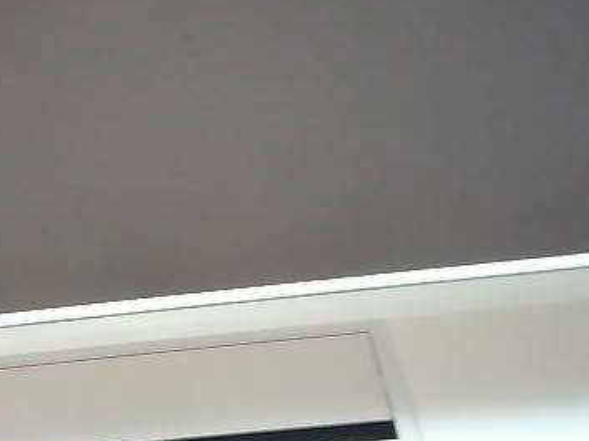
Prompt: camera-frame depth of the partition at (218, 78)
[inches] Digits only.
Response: 17.9

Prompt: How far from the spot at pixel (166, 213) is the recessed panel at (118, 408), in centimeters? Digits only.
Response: 13.6

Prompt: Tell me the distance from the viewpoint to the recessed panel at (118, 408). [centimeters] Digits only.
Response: 50.5

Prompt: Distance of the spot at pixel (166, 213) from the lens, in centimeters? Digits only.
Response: 51.4

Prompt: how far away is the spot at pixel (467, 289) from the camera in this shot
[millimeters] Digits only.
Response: 589

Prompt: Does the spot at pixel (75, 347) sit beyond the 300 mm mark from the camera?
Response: yep

